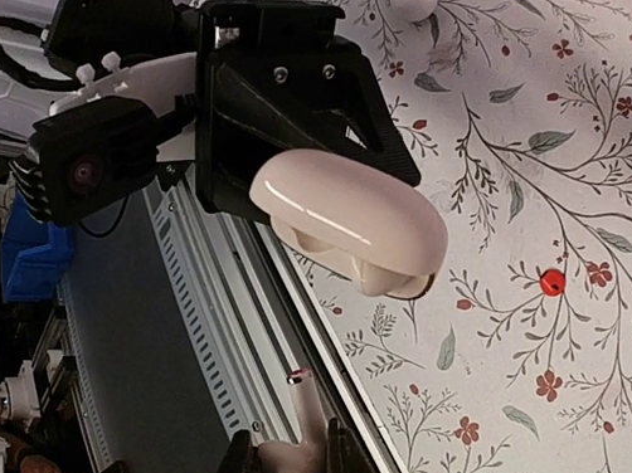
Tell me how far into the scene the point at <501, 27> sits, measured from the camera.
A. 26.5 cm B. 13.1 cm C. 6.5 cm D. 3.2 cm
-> A
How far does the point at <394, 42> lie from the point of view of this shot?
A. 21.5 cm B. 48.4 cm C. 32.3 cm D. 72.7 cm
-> C
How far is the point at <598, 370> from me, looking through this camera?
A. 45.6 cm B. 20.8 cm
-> B
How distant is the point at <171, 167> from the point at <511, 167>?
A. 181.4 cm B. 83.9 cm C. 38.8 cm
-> C
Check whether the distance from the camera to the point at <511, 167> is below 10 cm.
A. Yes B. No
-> B
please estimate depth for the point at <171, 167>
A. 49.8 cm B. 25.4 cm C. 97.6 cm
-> A
